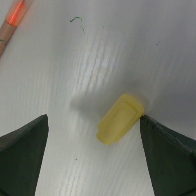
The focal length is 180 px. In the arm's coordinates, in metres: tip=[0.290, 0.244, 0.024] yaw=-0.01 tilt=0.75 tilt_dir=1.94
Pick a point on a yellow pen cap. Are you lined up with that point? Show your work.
Yellow pen cap: pixel (120, 118)
Spot straight below the gripper: (99, 113)
Gap right in the picture ≈ 0.021 m
Gap up in the picture ≈ 0.000 m
Picture right, in the arm's axes = (cos(yaw), sin(yaw)) = (cos(-0.01), sin(-0.01)) = (1.000, -0.010)
Picture up, in the arm's axes = (-sin(yaw), cos(yaw)) = (0.010, 1.000)
Move = gap right × picture right + gap up × picture up = 0.021 × (1.000, -0.010) + 0.000 × (0.010, 1.000) = (0.021, 0.000) m
Goal = tip + move = (0.290, 0.244) + (0.021, 0.000) = (0.311, 0.244) m
Distance to move = √(0.021² + 0.000²) = 0.021 m
Lined up (within 0.02 m)? 0.021 ≥ 0.02, so no
